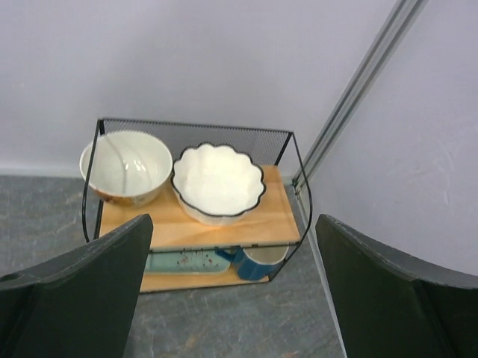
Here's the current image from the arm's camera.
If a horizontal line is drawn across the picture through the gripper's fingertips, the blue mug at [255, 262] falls below it.
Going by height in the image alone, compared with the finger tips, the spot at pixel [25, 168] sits higher.
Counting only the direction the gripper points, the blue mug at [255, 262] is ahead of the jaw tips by 11.5 centimetres.
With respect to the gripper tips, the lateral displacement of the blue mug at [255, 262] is 3.0 centimetres to the right.
